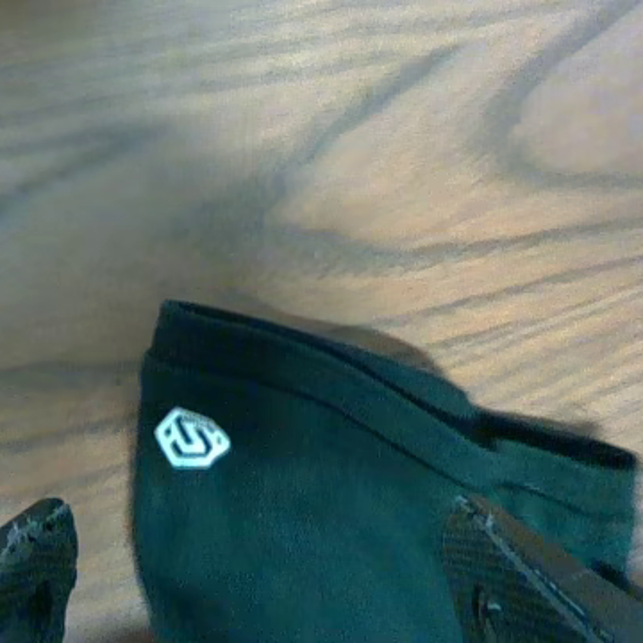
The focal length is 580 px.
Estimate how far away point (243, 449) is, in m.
0.160
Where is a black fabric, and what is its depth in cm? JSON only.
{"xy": [286, 536], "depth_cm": 15.9}
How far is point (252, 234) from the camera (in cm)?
17.7
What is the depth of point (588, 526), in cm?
17.2
